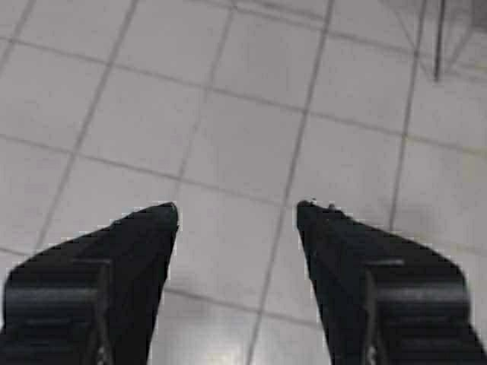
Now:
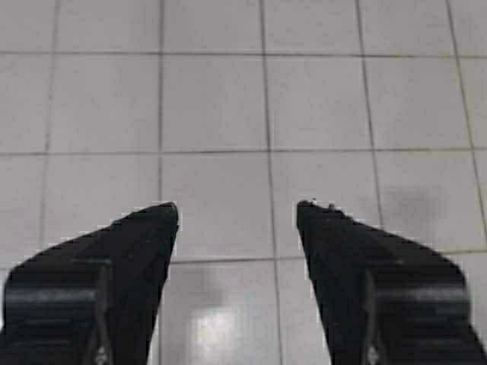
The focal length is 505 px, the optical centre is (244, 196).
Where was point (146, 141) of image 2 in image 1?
[271, 190]
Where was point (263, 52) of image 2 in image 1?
[403, 132]
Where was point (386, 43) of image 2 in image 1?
out of view
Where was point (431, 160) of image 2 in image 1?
out of view
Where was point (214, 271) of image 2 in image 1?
[309, 336]
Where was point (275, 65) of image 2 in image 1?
[412, 148]
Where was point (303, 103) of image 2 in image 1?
[433, 191]
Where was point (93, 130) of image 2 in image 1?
[224, 167]
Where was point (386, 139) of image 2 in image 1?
out of view
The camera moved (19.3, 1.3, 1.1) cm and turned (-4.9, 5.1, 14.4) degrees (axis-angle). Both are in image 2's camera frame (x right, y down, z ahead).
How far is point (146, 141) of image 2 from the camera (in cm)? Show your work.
Same point in image 1: (271, 190)
Lens distortion: small
Without the rotation = (271, 190) rotated by (4.9, -5.1, -14.4) degrees = (219, 146)
Shift in x = 219 - 146 = 73 px
Pixels from centre = 219 - 244 = -25 px
Depth = (focal length * move right - pixels from centre * move ahead) / shift = (505 * 19.3 - (-25) * 1.1) / 73 = (9746.5 - (-27.5)) / 73 = 9774 / 73 = 133.9 cm
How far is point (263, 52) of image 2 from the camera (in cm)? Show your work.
Same point in image 1: (403, 132)
Lens distortion: small
Without the rotation = (403, 132) rotated by (4.9, -5.1, -14.4) degrees = (332, 58)
Shift in x = 332 - 263 = 69 px
Pixels from centre = 332 - 244 = 88 px
Depth = (focal length * move right - pixels from centre * move ahead) / shift = (505 * 19.3 - 88 * 1.1) / 69 = (9746.5 - 96.8) / 69 = 9649.7 / 69 = 139.9 cm
